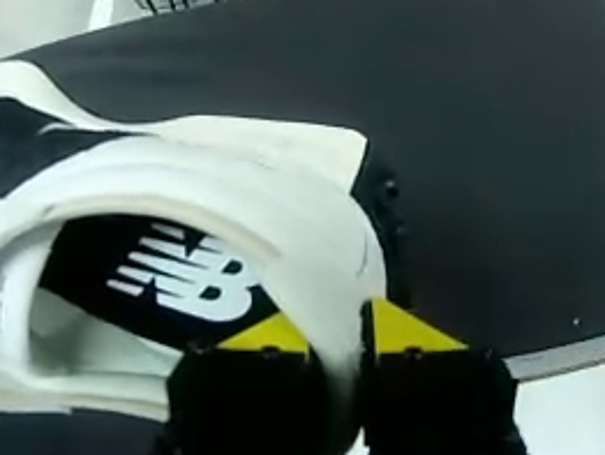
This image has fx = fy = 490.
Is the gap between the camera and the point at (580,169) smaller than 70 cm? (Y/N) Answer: Y
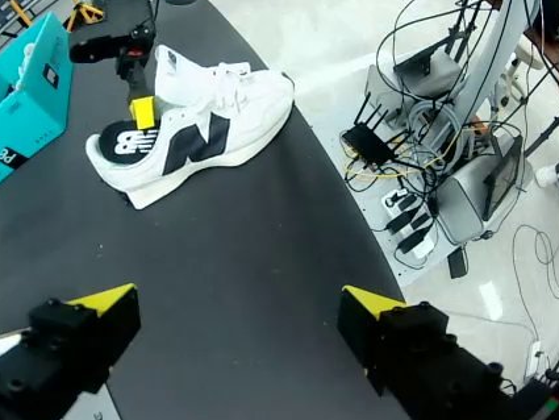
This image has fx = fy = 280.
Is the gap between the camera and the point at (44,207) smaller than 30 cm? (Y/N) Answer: N
